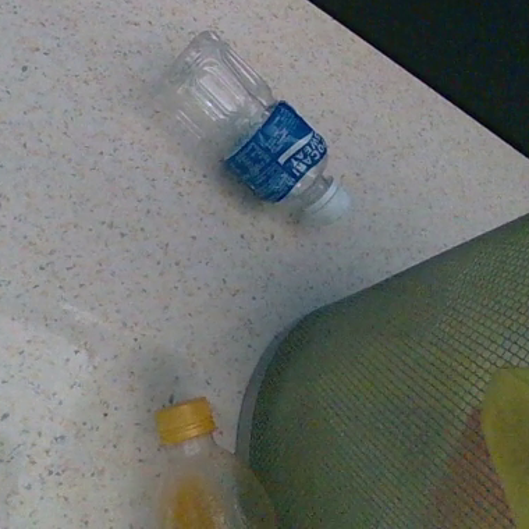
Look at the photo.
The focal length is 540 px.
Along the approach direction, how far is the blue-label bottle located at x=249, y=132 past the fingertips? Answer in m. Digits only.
0.279
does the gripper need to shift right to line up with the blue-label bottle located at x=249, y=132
Yes.
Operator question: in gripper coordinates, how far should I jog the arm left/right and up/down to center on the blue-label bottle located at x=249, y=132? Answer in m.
right 0.022, then down 0.057
